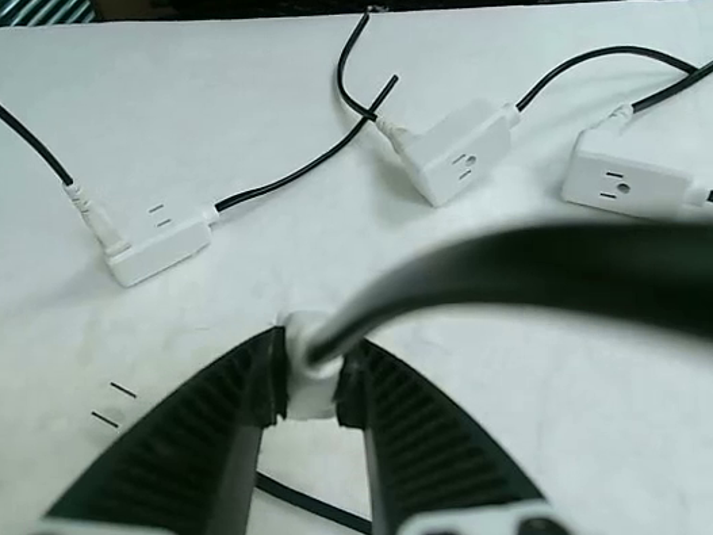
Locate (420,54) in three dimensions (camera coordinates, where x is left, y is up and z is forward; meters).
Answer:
(-0.039, 0.130, 0.375)

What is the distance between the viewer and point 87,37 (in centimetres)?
44.1

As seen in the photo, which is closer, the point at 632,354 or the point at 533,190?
the point at 632,354

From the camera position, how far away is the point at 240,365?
0.116 meters

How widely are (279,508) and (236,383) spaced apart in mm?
121

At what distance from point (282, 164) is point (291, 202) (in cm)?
3.0

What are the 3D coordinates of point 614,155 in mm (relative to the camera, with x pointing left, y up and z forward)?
(-108, 47, 258)

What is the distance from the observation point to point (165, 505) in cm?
8.2

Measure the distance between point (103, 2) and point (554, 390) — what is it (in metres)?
1.058

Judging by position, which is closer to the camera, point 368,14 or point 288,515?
point 288,515

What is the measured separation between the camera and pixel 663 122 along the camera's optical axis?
310 mm

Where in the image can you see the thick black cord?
(544, 267)

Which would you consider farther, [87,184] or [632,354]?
[87,184]

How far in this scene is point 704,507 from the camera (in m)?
0.199

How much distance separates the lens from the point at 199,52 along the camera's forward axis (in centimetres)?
40.9

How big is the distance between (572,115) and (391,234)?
122 millimetres

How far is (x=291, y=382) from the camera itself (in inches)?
4.98

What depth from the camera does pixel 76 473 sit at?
22.9cm
